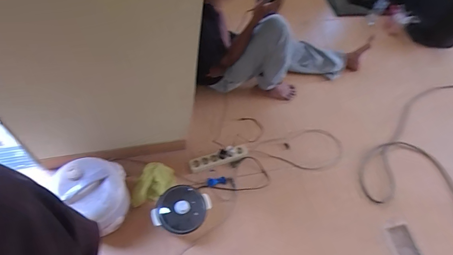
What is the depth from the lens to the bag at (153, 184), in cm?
139.8
